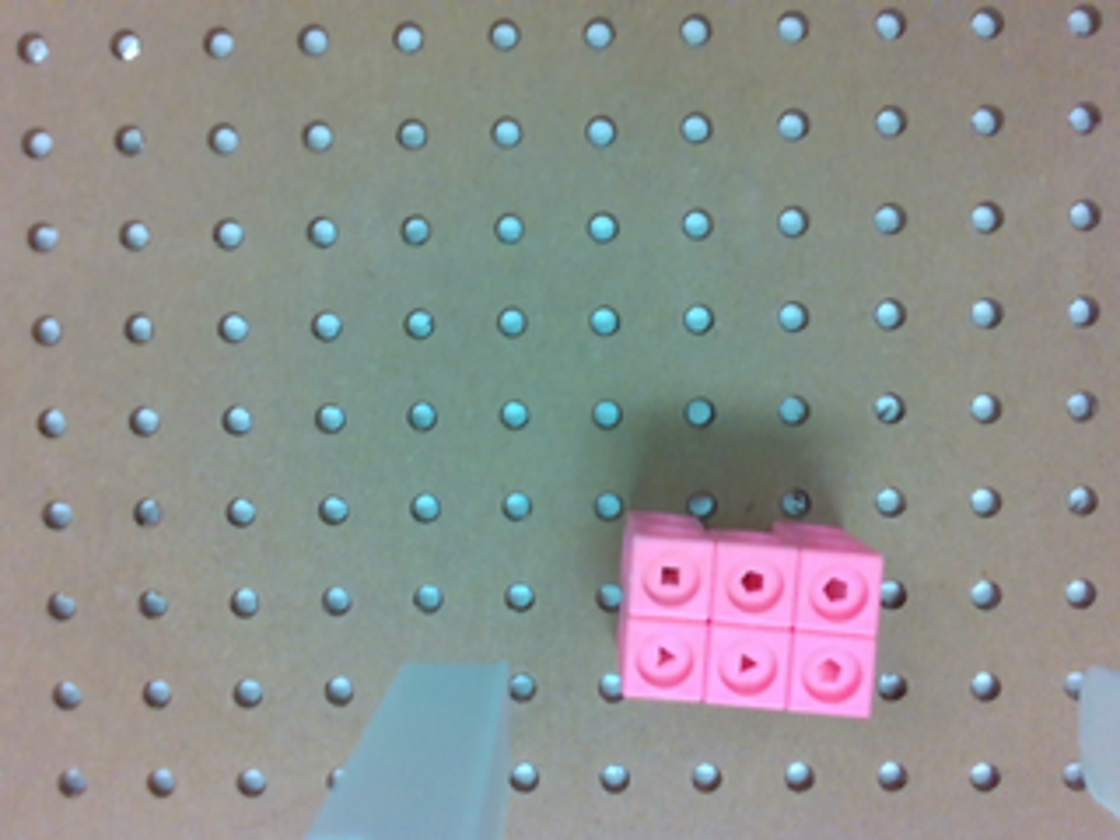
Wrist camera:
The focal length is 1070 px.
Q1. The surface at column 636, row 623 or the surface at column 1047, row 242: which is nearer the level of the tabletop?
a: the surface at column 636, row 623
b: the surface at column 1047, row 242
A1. b

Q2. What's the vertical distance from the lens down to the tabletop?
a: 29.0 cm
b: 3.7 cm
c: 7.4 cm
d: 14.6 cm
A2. a

